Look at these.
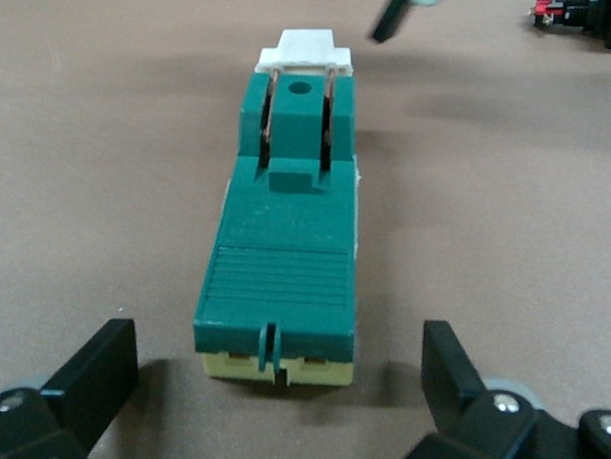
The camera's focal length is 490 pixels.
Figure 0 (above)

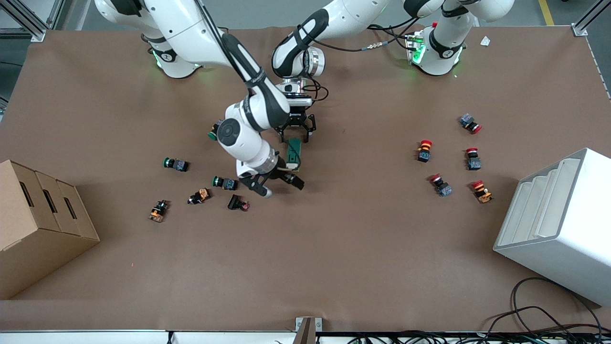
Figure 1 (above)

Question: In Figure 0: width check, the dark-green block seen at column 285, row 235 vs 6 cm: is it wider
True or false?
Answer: False.

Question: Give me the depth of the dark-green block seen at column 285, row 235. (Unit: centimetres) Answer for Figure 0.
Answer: 14.7

